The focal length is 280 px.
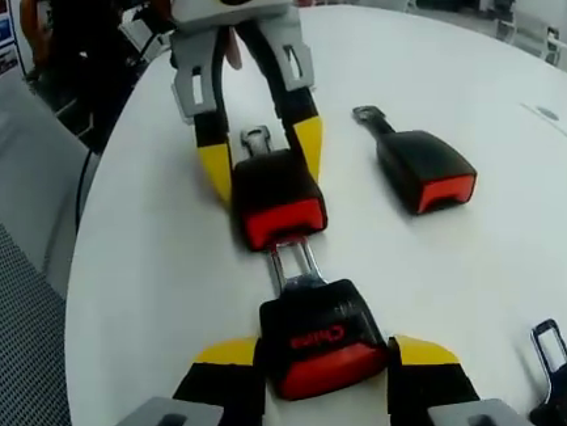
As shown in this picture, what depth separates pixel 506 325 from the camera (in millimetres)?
107

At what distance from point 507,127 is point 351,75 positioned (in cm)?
23.3

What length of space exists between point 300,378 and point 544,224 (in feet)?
0.671

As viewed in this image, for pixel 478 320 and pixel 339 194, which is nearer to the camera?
pixel 478 320

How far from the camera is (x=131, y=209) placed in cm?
23.6

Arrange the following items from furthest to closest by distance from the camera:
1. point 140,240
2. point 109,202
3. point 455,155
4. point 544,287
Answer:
point 109,202 > point 140,240 > point 455,155 > point 544,287

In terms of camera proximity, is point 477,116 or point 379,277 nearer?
point 379,277

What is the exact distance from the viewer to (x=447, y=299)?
0.128 m

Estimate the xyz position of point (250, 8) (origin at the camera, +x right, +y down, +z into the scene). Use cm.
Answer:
(-2.4, -12.6, 13.8)

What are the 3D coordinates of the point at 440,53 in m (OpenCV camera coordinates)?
(0.320, -0.346, 0.448)

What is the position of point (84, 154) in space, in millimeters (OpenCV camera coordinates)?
(-278, -82, 305)

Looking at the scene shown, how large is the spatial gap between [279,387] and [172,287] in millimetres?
102

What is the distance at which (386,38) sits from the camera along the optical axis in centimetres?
54.9

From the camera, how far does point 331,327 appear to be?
0.352 feet

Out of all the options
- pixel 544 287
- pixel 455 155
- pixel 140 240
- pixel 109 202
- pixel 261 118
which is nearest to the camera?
pixel 544 287

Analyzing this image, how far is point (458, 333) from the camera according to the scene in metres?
0.114

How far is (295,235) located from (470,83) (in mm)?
387

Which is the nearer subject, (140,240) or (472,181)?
(472,181)

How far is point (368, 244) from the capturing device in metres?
0.165

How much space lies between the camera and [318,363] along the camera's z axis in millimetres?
97

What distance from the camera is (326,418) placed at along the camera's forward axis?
10.1 cm

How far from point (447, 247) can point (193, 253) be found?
16.8 centimetres

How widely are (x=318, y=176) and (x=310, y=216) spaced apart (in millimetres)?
63
